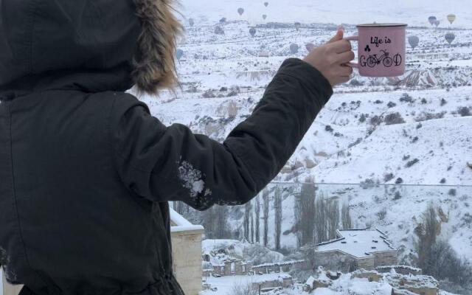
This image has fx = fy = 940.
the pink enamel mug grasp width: 0.3 feet
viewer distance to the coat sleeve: 5.0 feet
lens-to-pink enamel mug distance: 5.6 feet
